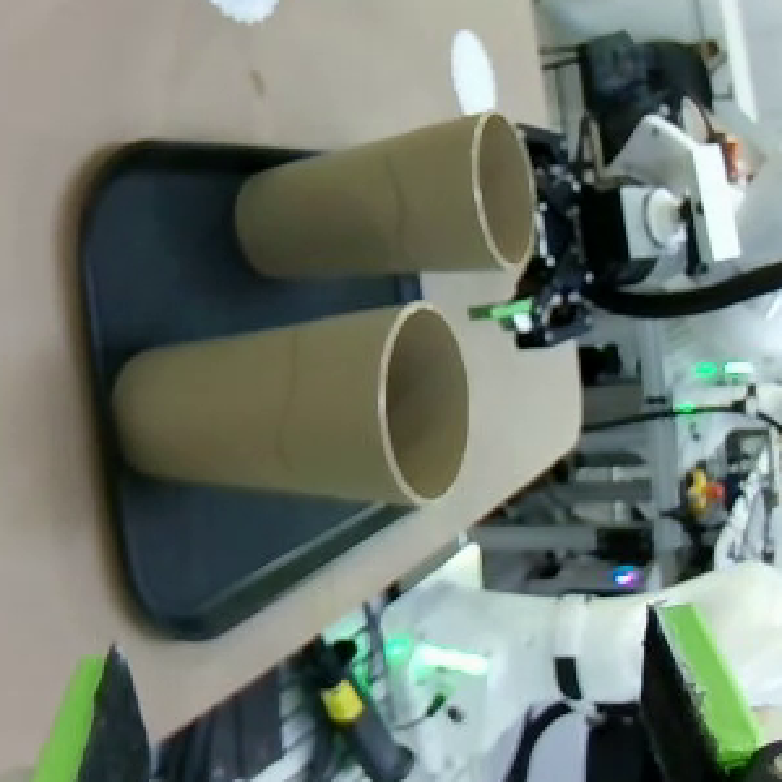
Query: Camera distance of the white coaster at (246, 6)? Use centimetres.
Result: 57.9 cm or so.
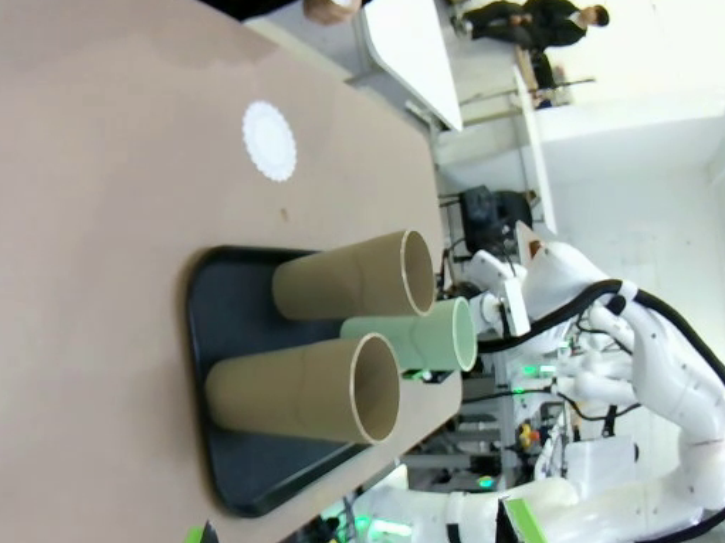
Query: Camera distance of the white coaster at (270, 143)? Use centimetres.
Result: 57.0 cm or so.
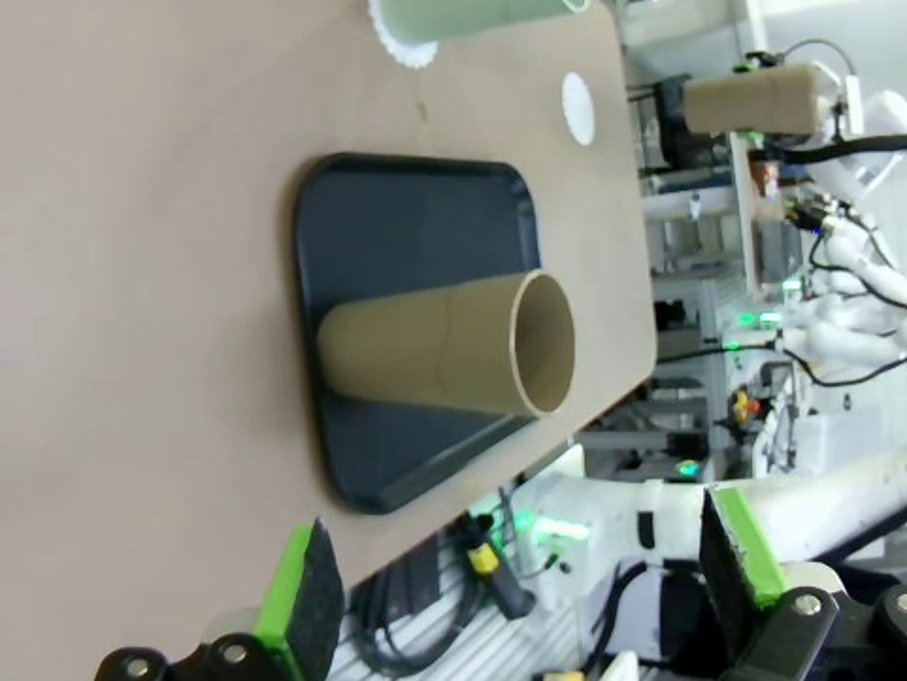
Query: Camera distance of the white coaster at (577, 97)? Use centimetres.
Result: 89.1 cm or so.
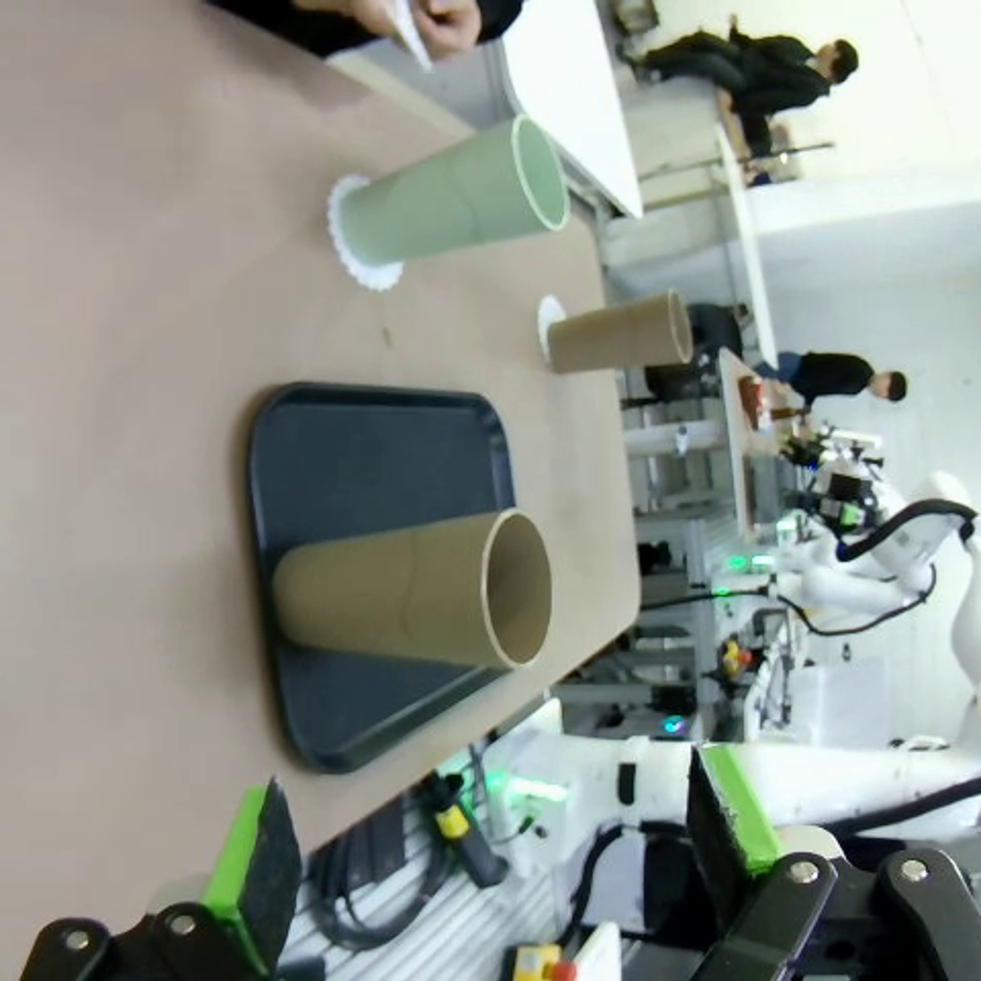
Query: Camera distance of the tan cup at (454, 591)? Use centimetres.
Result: 36.6 cm or so.
